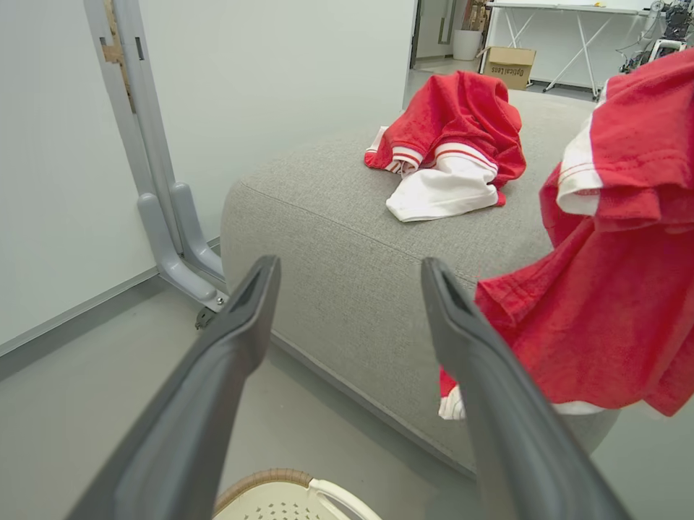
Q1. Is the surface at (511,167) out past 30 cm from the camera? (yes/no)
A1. Yes

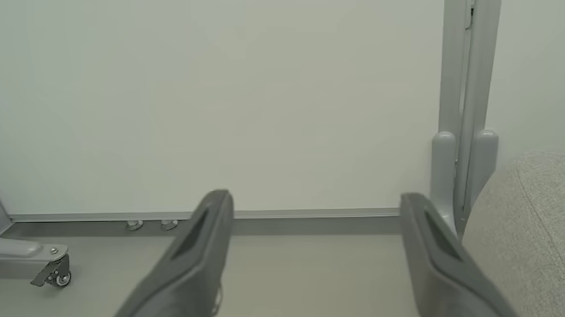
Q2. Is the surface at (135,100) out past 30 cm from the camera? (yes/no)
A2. Yes

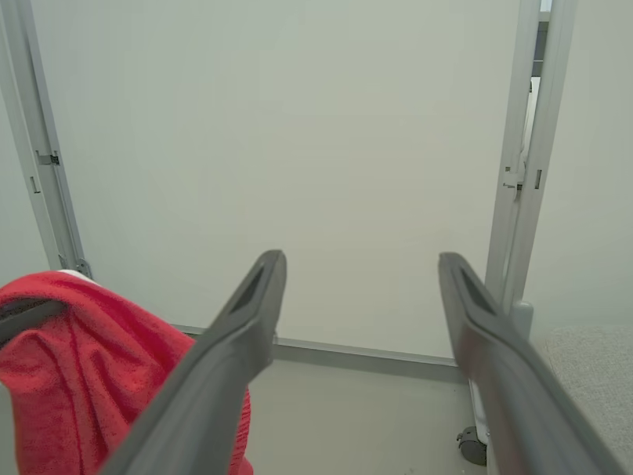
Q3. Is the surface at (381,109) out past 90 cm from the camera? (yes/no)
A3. No

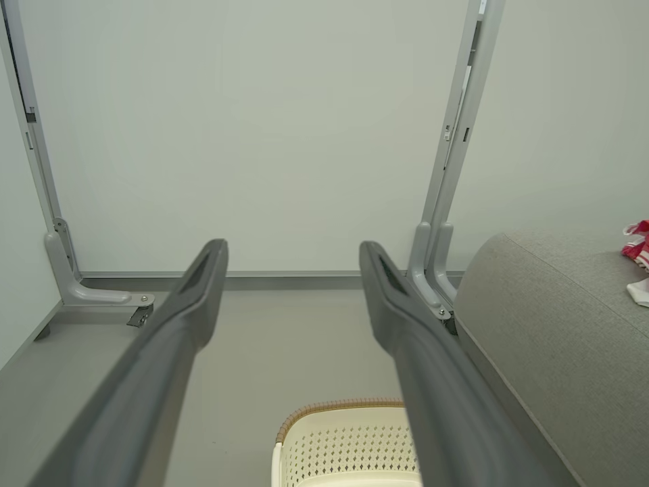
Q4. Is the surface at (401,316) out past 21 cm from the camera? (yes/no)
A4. No

